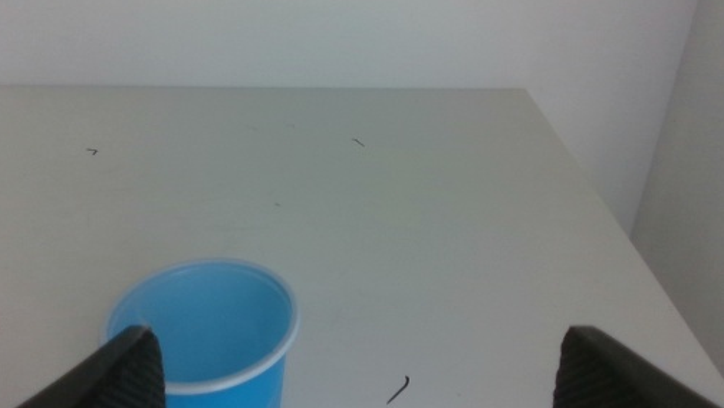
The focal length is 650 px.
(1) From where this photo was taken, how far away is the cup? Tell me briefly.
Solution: 27.7 centimetres.
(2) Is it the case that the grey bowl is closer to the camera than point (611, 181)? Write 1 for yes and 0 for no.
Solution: I can't tell, because I don't see any grey bowl.
